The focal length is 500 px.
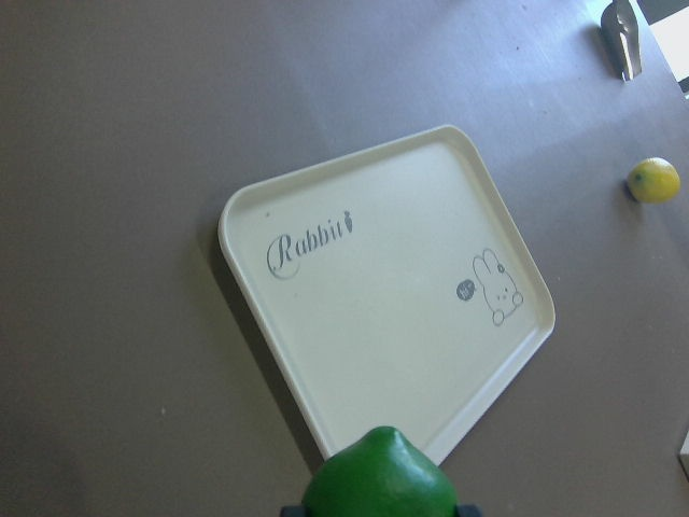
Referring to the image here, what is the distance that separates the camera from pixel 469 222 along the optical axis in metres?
0.472

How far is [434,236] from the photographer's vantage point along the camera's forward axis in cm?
43.3

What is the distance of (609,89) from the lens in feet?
2.732

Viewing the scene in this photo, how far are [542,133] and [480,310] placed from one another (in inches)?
12.14

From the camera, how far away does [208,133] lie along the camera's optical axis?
1.080 ft

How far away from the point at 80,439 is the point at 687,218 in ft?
3.226

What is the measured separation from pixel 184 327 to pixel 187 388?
0.109 ft

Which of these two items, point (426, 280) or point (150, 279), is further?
point (426, 280)

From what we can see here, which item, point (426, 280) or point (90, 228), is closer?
point (90, 228)

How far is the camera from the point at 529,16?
723mm

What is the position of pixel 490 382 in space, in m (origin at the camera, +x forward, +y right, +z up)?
(0.420, 0.123, -0.103)

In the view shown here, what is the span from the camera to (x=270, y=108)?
36.9 centimetres

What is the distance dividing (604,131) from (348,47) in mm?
503

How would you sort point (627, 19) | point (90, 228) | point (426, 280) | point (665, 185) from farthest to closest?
point (627, 19)
point (665, 185)
point (426, 280)
point (90, 228)

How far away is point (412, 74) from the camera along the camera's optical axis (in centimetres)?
49.5

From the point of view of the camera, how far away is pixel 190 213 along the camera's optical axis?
0.996ft

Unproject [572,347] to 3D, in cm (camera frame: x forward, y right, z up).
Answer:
(51.9, 23.7, -9.0)

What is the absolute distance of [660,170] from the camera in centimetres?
71.6

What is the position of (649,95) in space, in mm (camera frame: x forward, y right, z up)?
(966, 592, 321)

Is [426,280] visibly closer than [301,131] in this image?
No

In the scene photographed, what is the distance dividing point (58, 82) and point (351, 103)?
0.224 metres

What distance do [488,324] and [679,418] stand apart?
374 millimetres

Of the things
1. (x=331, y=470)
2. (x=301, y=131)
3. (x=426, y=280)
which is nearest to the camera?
(x=331, y=470)
